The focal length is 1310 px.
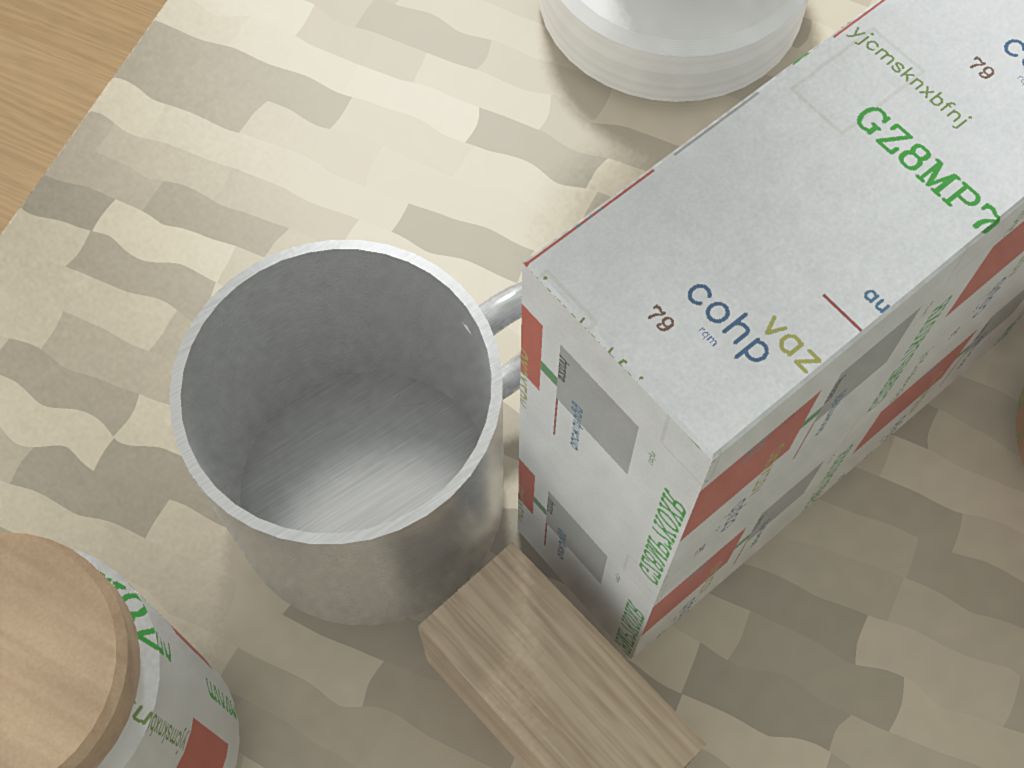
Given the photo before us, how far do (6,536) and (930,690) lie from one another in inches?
10.95

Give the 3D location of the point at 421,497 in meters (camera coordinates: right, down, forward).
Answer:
(-0.030, 0.038, 0.432)

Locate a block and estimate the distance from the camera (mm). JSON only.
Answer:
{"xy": [549, 676], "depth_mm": 366}

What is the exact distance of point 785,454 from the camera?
1.012 ft

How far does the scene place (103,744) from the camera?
0.945 ft

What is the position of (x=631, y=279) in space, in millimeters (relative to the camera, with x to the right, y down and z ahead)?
(24, -21, 263)

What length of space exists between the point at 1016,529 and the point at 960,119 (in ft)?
0.652

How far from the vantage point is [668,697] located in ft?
1.345

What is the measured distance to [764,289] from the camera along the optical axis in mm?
263

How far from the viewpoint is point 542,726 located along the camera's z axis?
36.0 centimetres

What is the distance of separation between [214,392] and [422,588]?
0.086 metres

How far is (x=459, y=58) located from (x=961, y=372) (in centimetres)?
22.2

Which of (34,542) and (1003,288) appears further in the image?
(1003,288)

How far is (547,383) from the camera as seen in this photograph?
0.303m

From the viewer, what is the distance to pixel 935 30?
0.289m

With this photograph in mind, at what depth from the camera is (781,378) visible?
255 millimetres

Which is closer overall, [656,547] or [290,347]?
[656,547]

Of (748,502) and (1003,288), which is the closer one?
(748,502)
